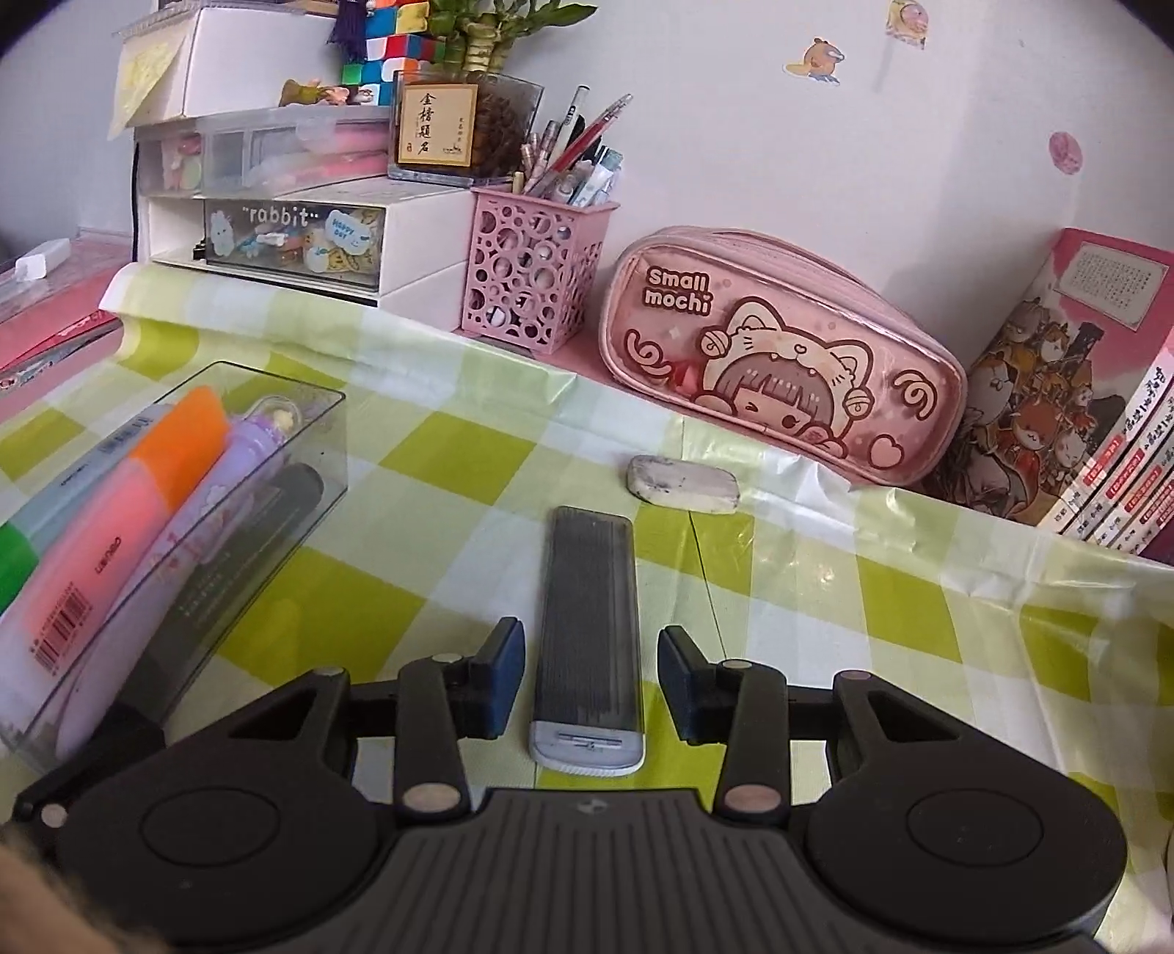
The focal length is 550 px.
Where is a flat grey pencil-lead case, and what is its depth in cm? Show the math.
Location: (588, 624)
Edges: (539, 638), (639, 646)
Size in the image = √((639 - 539)² + (646 - 638)²) = 100 px
Real size ≈ 2.8 cm
Depth = focal length · real size / size in the image = 550 · 2.8 / 100 = 15.4 cm
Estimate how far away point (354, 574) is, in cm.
17.3
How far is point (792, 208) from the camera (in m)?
0.300
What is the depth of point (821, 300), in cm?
25.3
